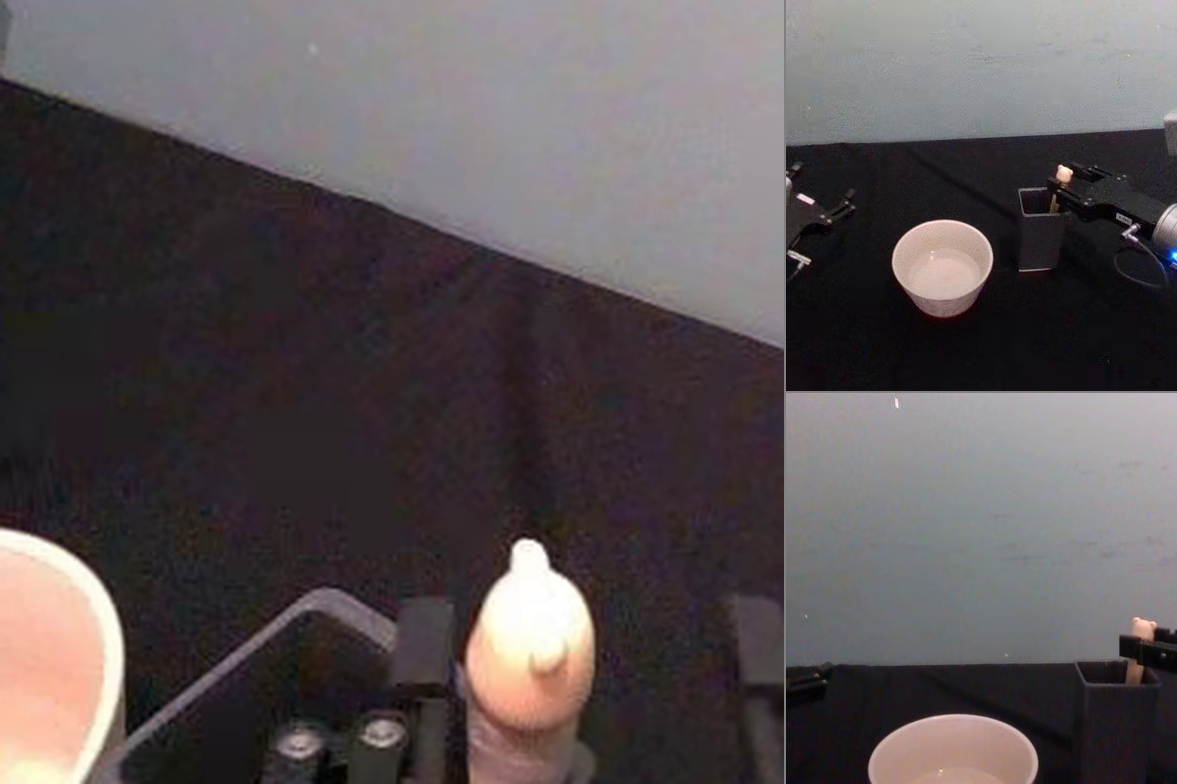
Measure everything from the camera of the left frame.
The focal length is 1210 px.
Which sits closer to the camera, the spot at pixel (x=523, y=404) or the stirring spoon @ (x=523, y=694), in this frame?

Between the spot at pixel (x=523, y=404) and the stirring spoon @ (x=523, y=694), the one closer to the camera is the stirring spoon @ (x=523, y=694).

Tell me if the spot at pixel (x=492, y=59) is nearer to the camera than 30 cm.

No

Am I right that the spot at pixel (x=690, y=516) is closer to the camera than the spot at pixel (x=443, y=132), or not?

Yes

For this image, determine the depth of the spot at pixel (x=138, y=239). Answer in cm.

The spot at pixel (x=138, y=239) has a depth from the camera of 60.9 cm.

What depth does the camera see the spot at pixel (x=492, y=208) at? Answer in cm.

From the viewpoint of this photo, the spot at pixel (x=492, y=208) is 55.4 cm away.

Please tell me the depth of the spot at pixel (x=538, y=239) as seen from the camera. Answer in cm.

Looking through the camera, the spot at pixel (x=538, y=239) is about 54.3 cm away.

